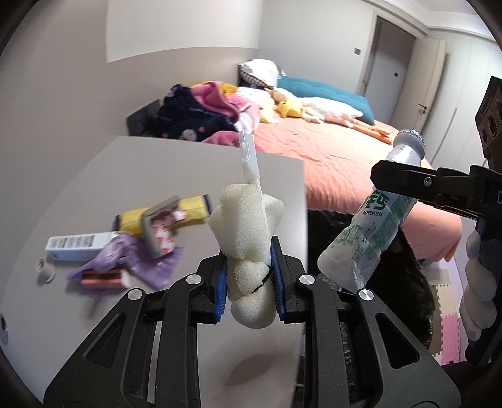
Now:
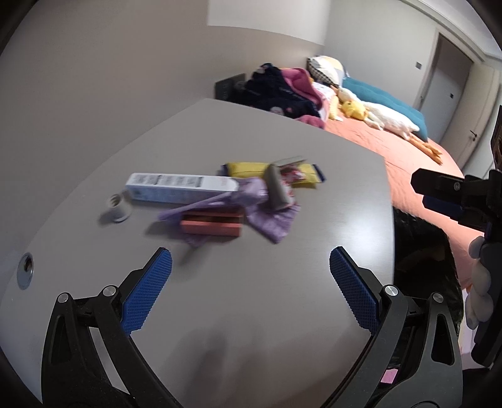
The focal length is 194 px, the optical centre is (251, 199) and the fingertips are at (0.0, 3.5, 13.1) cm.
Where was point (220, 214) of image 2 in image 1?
[105, 271]
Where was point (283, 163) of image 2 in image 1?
[154, 210]
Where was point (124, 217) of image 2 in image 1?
[51, 277]
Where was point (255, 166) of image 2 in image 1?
[138, 214]
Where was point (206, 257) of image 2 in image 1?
[105, 309]
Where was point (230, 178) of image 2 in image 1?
[114, 233]
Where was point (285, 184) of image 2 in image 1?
[162, 230]
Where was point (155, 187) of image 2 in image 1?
[63, 250]
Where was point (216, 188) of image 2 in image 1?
[101, 246]
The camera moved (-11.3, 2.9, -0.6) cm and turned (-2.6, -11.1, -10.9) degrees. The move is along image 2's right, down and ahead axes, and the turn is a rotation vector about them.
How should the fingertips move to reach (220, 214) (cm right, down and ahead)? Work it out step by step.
Match in image 1: (105, 271)
Lens distortion: too large to triangulate
Estimated depth ≈ 20.7 cm
Right of the camera = (x - centre x) · depth / focal length = (220 - 251) · 20.7 / 194 = -3.3 cm
Down from the camera = (y - centre y) · depth / focal length = (214 - 199) · 20.7 / 194 = 1.6 cm
From the fingertips = (right, down, depth) - fingertips = (-3.3, 1.6, 20.7) - (0.0, 3.5, 13.1) = (-3.3, -1.9, 7.6) cm
Between the fingers? no
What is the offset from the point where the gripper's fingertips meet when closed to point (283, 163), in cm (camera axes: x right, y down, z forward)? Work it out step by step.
Match in image 1: (154, 210)
Lens distortion: too large to triangulate
Estimated depth ≈ 23.7 cm
Right of the camera = (x - centre x) · depth / focal length = (283 - 251) · 23.7 / 194 = 3.9 cm
Down from the camera = (y - centre y) · depth / focal length = (163 - 199) · 23.7 / 194 = -4.4 cm
From the fingertips = (right, down, depth) - fingertips = (3.9, -4.4, 23.7) - (0.0, 3.5, 13.1) = (3.9, -7.9, 10.6) cm
Between the fingers? no
